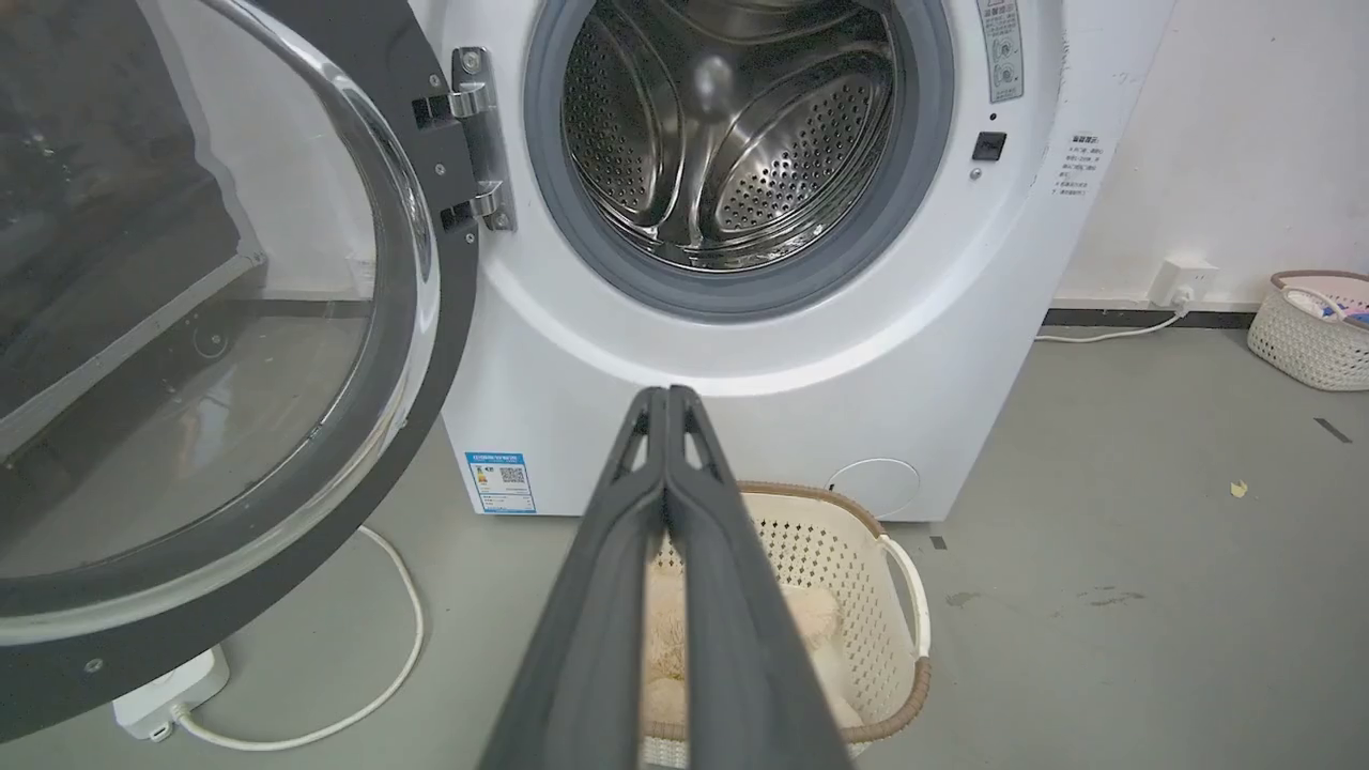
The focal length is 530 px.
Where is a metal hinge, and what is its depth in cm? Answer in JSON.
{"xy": [473, 76], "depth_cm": 39.6}
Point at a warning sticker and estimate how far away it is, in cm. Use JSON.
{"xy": [496, 468], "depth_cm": 62.4}
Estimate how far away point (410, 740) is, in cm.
49.5
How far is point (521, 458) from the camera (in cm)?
61.2
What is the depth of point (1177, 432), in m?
0.848
